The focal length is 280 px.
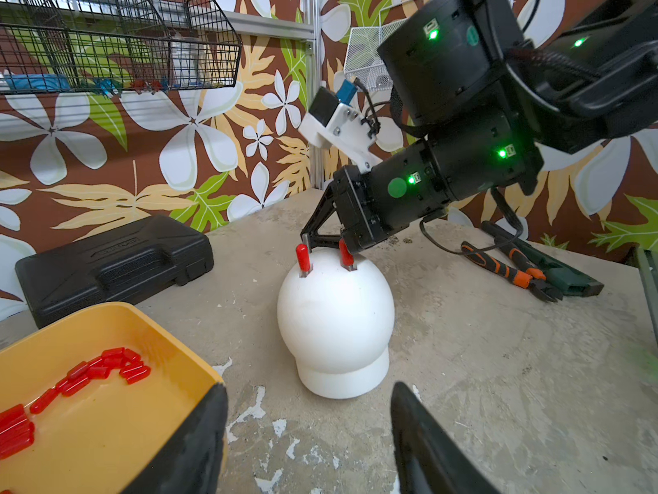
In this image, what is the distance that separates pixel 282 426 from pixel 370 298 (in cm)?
14.3

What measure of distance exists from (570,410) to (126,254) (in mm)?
569

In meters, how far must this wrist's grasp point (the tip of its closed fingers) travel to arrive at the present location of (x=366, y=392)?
0.208

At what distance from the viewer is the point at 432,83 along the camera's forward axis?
0.172 metres

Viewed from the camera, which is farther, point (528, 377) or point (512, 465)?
point (528, 377)

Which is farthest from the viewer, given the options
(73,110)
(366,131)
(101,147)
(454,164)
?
(101,147)

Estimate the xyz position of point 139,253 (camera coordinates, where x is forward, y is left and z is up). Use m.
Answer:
(0.411, 0.296, -0.009)

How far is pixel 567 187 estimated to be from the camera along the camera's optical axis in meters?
0.555

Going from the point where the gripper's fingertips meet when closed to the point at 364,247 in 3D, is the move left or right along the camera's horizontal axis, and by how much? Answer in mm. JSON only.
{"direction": "right", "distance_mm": 35}

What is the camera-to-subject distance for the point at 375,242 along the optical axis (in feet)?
0.748

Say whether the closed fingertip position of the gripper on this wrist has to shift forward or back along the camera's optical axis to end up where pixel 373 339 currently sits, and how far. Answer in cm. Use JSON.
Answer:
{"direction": "forward", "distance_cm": 15.5}

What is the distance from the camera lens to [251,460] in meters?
0.239

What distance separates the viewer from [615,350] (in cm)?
34.6

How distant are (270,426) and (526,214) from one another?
0.629m

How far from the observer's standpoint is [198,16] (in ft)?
1.592

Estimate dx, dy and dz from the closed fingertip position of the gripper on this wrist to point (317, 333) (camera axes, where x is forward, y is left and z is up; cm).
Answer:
(14.7, 0.5, -2.2)

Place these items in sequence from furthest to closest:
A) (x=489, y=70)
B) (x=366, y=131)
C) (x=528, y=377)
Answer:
1. (x=528, y=377)
2. (x=366, y=131)
3. (x=489, y=70)

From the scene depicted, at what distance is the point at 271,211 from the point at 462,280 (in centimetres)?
46.1

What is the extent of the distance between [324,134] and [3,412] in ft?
1.312

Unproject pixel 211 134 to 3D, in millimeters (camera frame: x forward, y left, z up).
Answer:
(603, 265, 237)

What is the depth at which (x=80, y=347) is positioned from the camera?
0.297m

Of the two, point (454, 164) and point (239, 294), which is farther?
point (239, 294)

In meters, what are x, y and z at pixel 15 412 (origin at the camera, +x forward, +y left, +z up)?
(0.252, 0.308, -0.152)

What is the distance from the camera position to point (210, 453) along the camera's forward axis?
0.257ft

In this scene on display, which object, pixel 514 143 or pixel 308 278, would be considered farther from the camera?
pixel 308 278

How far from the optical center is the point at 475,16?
16.2 cm

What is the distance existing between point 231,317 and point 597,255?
688 mm
